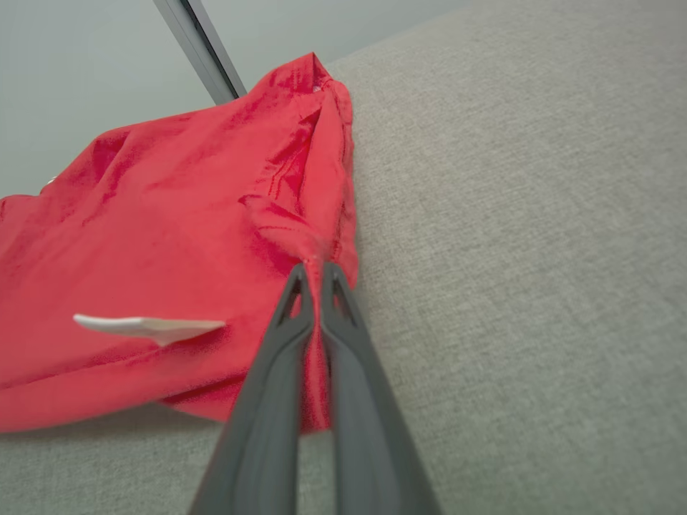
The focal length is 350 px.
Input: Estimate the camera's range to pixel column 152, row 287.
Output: Depth: 17.3 cm.
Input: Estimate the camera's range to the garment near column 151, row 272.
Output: Depth: 18.0 cm.
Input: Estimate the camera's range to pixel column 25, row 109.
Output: Depth: 56.4 cm.
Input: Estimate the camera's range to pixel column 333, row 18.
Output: Depth: 56.7 cm.
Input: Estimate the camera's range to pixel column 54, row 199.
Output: Depth: 27.2 cm.
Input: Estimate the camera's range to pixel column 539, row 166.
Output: Depth: 16.7 cm.
